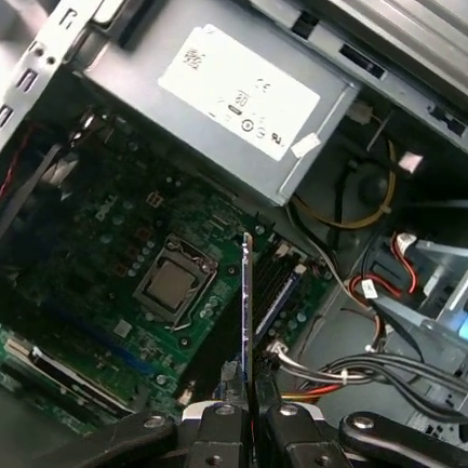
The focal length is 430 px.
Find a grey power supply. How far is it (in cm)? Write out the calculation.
Location: (228, 83)
Opposite edges: (139, 21), (319, 148)
Size in pixels = sqrt((319 - 139)**2 + (148 - 21)**2) = 220 px
Real size ~ 12.0 cm
Distance = focal length * real size / size in pixels = 430 * 12.0 / 220 = 23.5 cm
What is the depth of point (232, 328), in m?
0.372
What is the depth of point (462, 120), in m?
0.226
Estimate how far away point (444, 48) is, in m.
0.392
